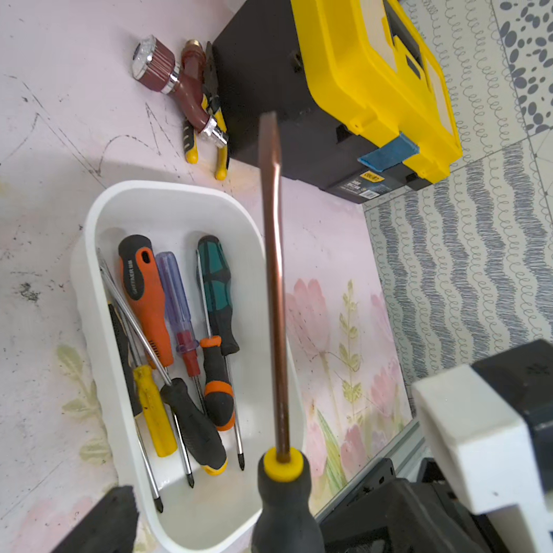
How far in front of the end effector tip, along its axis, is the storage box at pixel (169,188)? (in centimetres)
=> Roughly 21.4 cm.
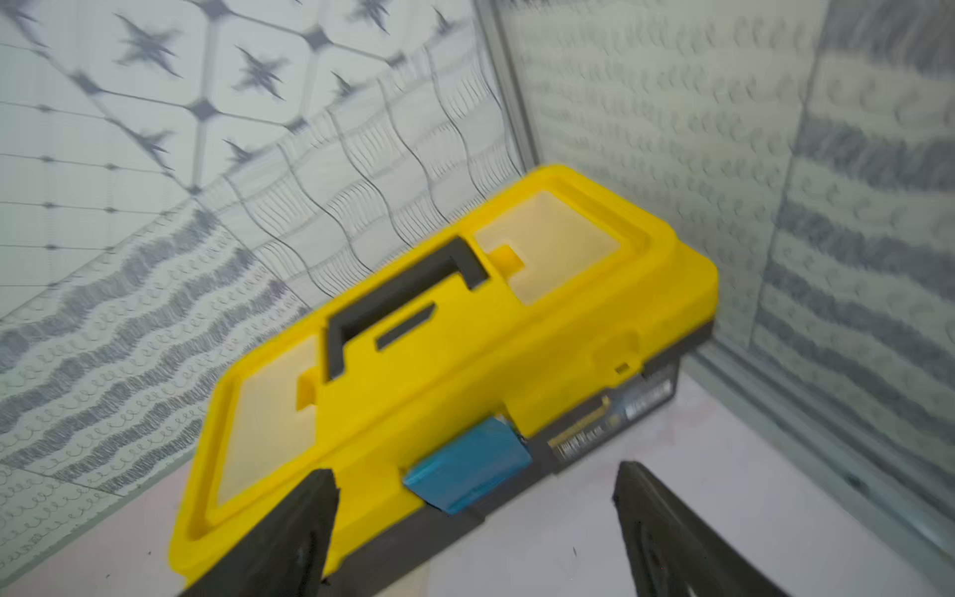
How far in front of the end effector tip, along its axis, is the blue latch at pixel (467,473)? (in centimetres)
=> Roughly 7.1 cm.
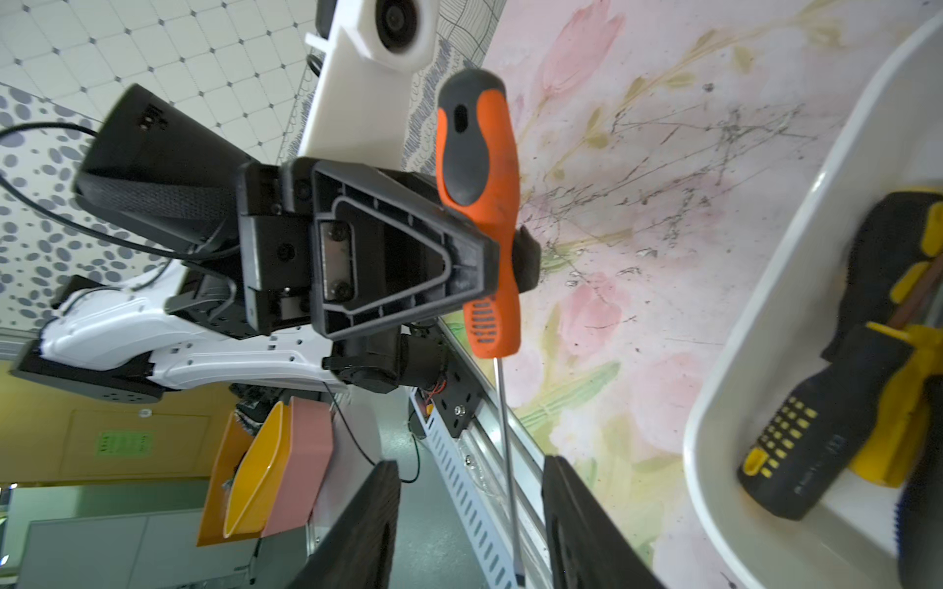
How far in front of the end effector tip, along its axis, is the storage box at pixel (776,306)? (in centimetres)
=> Roughly 7.6 cm.
